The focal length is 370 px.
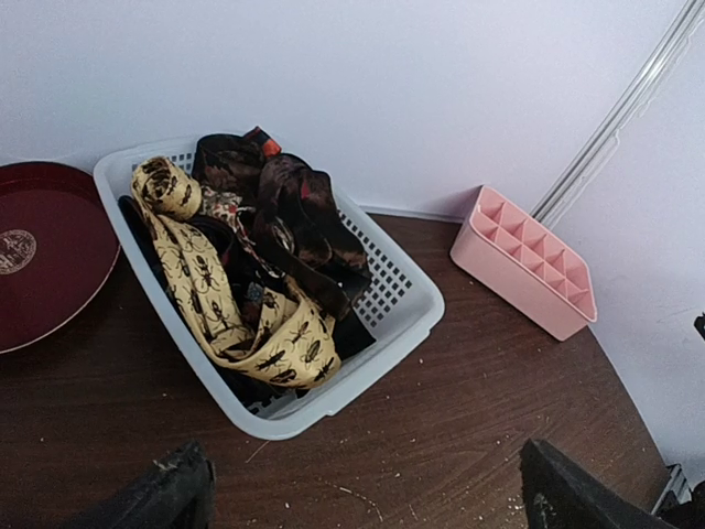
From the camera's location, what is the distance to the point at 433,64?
0.491 m

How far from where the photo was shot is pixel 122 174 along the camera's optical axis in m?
0.333

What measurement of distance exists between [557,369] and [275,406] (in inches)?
19.66

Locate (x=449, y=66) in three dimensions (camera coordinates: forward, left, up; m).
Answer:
(0.503, -0.135, 0.323)

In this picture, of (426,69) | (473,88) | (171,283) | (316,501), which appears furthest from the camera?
(473,88)

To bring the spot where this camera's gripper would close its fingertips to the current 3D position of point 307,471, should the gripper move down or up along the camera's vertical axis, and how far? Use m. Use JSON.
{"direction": "down", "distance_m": 0.134}

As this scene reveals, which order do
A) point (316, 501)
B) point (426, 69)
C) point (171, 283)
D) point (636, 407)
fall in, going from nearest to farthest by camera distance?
point (171, 283) < point (316, 501) < point (426, 69) < point (636, 407)

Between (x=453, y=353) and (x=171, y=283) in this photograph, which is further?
(x=453, y=353)

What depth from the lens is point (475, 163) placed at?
0.690 m

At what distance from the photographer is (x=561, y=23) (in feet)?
1.570

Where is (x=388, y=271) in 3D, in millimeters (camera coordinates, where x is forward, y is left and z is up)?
(425, -29, 4)

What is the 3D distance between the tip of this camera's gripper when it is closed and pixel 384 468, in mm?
295

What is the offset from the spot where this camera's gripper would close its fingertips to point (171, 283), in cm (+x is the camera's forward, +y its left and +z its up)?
(17.8, 15.5, 4.5)

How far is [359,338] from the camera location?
0.406m

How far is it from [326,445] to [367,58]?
483mm

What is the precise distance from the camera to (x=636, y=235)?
689 mm

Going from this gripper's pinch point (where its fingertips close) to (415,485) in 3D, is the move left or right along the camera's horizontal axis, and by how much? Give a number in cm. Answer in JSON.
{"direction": "right", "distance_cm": 5.5}

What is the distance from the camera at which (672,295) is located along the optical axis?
0.612 meters

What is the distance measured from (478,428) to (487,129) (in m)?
0.514

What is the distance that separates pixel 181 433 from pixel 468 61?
0.622m

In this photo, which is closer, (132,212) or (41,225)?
(132,212)

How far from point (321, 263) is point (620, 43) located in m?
0.755

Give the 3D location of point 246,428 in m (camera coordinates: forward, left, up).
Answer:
(0.223, 0.077, -0.101)

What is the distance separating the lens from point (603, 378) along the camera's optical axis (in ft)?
2.047

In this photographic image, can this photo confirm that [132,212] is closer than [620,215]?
Yes

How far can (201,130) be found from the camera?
44.4 cm

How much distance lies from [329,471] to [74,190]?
1.533 ft
